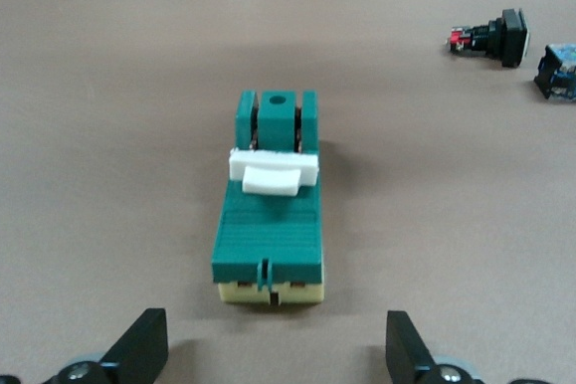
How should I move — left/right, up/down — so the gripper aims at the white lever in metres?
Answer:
0.003 to the left, then 0.069 up
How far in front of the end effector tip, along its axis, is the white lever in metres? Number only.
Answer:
0.008
